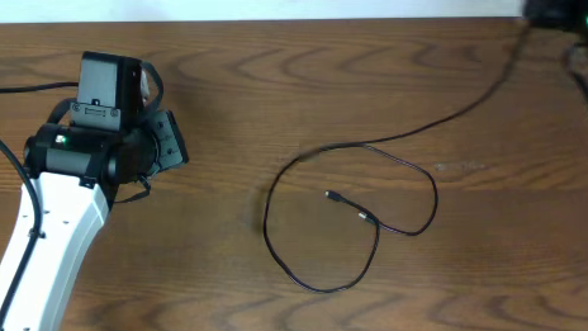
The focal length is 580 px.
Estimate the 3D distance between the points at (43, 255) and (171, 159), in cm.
25.5
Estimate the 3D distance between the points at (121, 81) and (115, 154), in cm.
9.0
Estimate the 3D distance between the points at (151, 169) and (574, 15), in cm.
44.9
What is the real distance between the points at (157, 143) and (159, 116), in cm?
3.2
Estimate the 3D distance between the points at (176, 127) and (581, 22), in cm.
42.3
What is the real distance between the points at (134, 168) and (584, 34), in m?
0.43
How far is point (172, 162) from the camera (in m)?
0.68
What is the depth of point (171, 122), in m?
0.67
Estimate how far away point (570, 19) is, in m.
0.50
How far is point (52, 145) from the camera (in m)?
0.51
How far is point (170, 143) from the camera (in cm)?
67.5
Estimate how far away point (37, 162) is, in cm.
49.9
